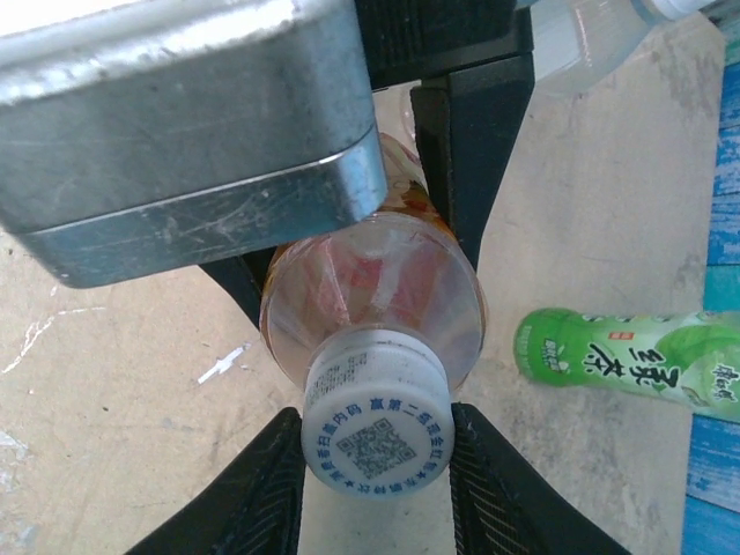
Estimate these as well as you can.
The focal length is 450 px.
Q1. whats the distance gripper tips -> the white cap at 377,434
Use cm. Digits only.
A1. 1.2

